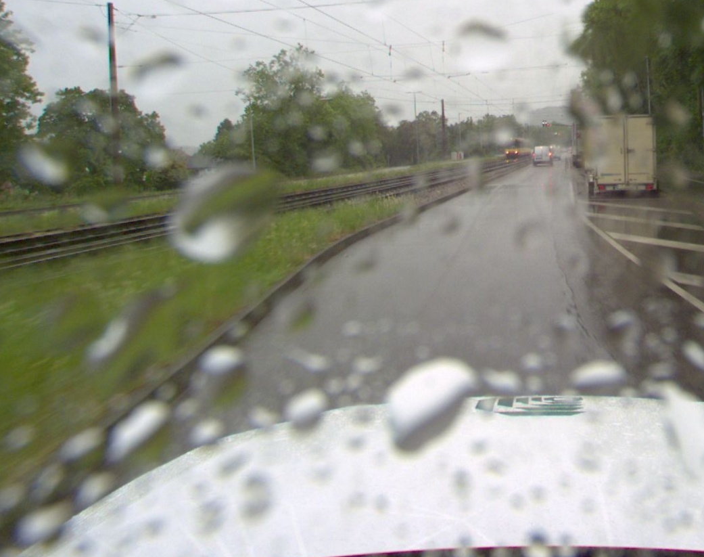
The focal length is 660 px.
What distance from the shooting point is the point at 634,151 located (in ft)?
60.9

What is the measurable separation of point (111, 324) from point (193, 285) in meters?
1.09

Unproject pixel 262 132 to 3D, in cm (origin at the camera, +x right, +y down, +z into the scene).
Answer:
(-838, -1434, 6761)

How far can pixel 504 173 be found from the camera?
37233 mm

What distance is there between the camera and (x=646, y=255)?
18906 mm

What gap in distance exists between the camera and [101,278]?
288 inches

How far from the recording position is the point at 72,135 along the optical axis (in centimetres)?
6193

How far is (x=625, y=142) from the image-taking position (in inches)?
731

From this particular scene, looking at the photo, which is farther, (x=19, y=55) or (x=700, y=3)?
(x=19, y=55)

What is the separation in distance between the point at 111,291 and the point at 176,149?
48.7 m

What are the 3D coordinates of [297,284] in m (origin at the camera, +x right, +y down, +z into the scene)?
(-0.53, 0.03, 8.06)

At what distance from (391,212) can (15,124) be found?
2794cm

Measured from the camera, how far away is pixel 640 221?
61.9 ft

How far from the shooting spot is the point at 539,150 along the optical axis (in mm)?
55657

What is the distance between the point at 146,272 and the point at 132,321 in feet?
6.38

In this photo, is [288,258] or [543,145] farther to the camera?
[543,145]

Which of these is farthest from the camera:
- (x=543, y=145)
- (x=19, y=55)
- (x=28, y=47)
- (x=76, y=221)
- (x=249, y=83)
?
(x=249, y=83)

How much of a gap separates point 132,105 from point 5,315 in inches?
2551

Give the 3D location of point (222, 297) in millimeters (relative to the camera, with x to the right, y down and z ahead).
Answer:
(-1078, 120, 6596)

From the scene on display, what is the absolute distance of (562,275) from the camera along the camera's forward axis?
7461 mm

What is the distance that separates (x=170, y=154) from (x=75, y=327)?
49219 millimetres

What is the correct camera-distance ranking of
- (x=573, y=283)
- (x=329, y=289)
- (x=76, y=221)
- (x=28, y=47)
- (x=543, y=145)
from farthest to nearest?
1. (x=543, y=145)
2. (x=28, y=47)
3. (x=76, y=221)
4. (x=329, y=289)
5. (x=573, y=283)
